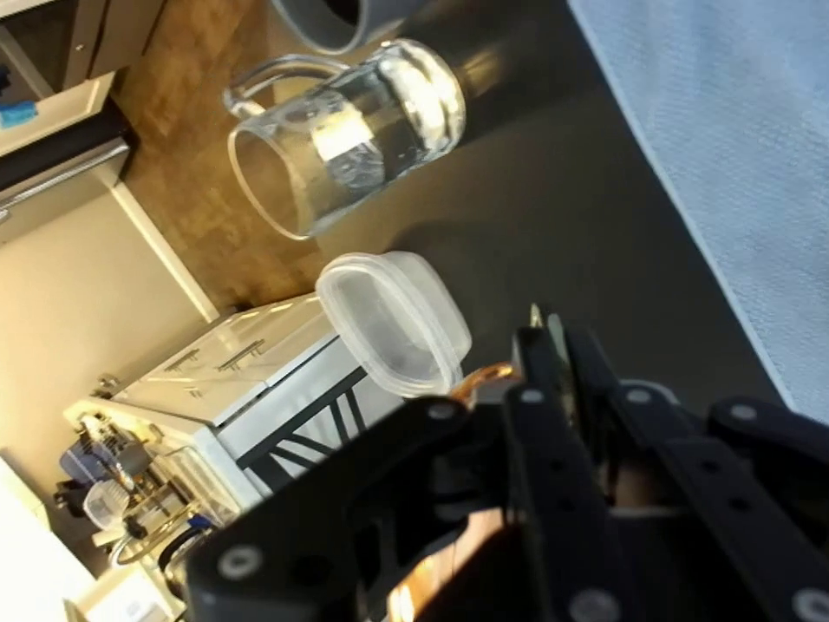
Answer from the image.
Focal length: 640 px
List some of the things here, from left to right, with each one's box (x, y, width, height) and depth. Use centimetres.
1. dish rack: [65, 415, 175, 151], 208.1 cm
2. clear plastic container: [82, 481, 48, 48], 269.1 cm
3. white dishwasher: [112, 294, 290, 201], 159.7 cm
4. white cabinet: [115, 295, 221, 131], 194.0 cm
5. clear glass mug: [224, 39, 242, 201], 43.2 cm
6. clear plastic container: [316, 252, 156, 145], 74.4 cm

